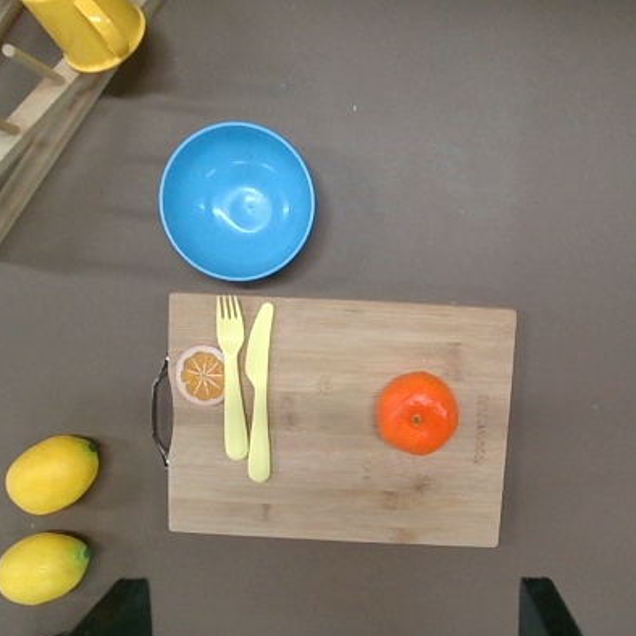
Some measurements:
<question>To blur out the orange seen at (415, 401) for privacy, which half of the image can stay sharp, left or right?</question>
<answer>Left</answer>
<question>Suppose the yellow knife seen at (259, 349) stays put and the orange seen at (415, 401) gets nudged toward it. Seen from the camera, does the orange seen at (415, 401) slide left or right?</question>
<answer>Left</answer>
